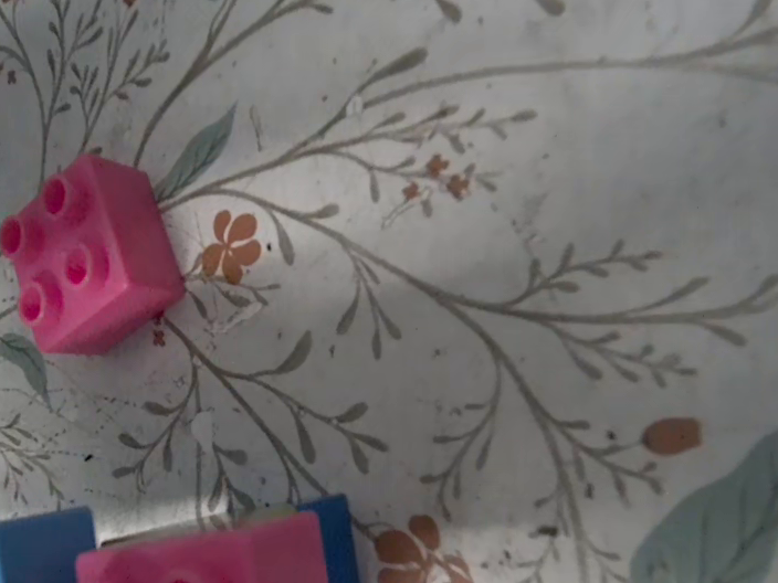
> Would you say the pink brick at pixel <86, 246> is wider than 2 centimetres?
yes
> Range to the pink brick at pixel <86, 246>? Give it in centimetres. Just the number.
15.6
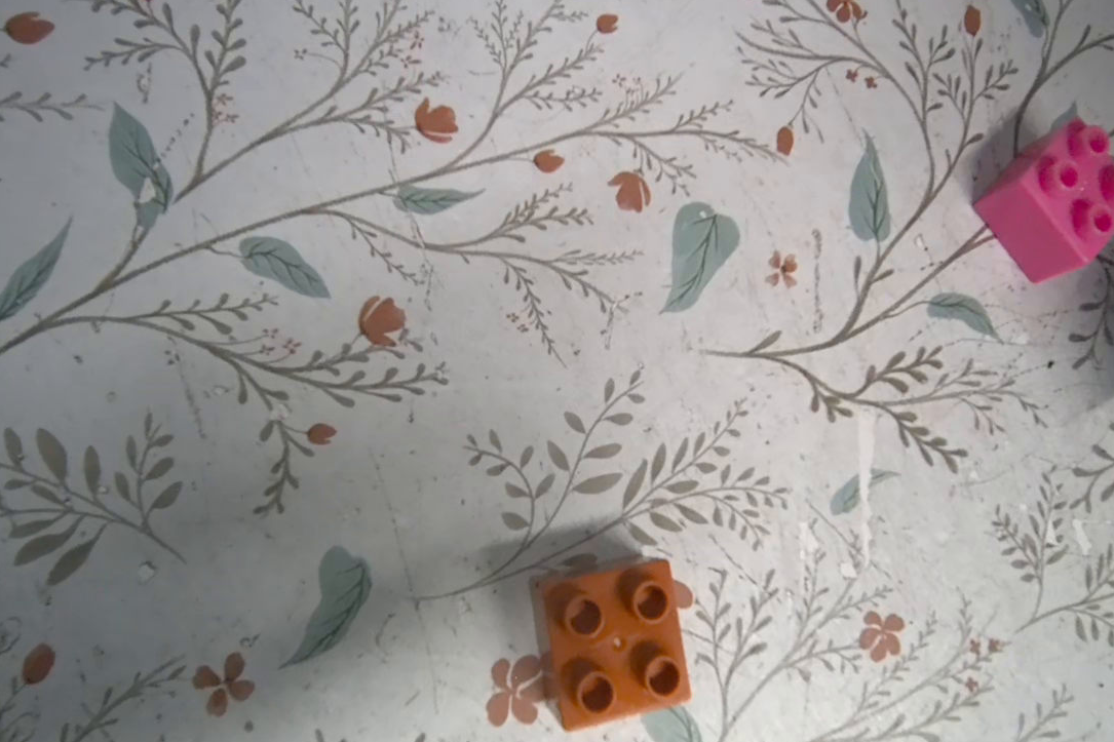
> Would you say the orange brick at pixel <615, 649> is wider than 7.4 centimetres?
no
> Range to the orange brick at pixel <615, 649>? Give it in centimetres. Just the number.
16.0
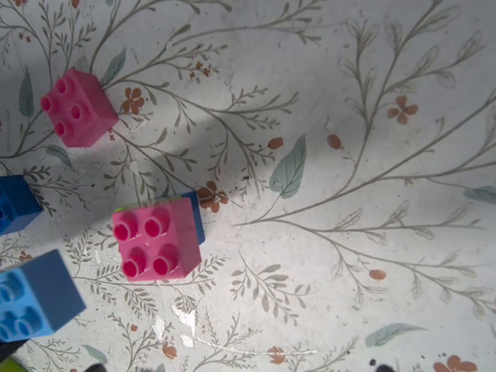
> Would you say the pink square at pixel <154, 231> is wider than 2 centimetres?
yes
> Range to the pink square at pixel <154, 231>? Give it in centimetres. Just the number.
12.3
